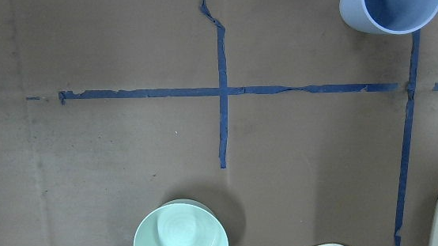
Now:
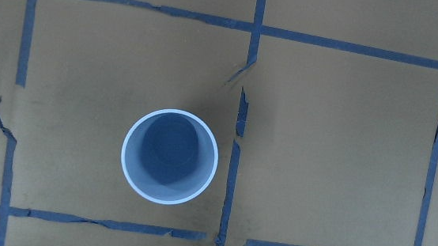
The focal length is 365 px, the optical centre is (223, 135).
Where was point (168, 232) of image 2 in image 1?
[364, 88]
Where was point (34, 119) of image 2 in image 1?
[237, 6]
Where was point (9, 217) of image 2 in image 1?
[228, 96]
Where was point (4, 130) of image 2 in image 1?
[213, 20]
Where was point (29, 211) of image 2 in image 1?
[244, 88]
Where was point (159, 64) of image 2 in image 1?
out of view
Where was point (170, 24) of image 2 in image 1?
out of view
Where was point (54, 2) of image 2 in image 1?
out of view
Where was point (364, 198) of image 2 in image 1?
out of view
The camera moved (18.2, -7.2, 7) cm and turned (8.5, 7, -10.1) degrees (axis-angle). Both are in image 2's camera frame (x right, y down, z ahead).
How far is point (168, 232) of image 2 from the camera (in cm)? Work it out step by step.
Same point in image 1: (364, 88)
Lens distortion: small
Corrected for the turn = (364, 88) rotated by (-8.5, -7, 10.1) degrees = (316, 163)
Parallax in x = 316 − 168 = 148 px
Pixels from centre = 316 − 223 = 93 px
Depth = (focal length × move right − pixels from centre × move ahead) ÷ parallax = (365 × 18.2 − 93 × 7) ÷ 148 = (6643 − 651) ÷ 148 = 5992 ÷ 148 = 40.5 cm
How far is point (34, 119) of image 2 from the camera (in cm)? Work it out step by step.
Same point in image 1: (237, 6)
Lens distortion: small
Corrected for the turn = (237, 6) rotated by (-8.5, -7, 10.1) degrees = (210, 65)
Parallax in x = 210 − 34 = 176 px
Pixels from centre = 210 − 223 = -13 px
Depth = (focal length × move right − pixels from centre × move ahead) ÷ parallax = (365 × 18.2 − (-13) × 7) ÷ 176 = (6643 − (-91)) ÷ 176 = 6734 ÷ 176 = 38.3 cm
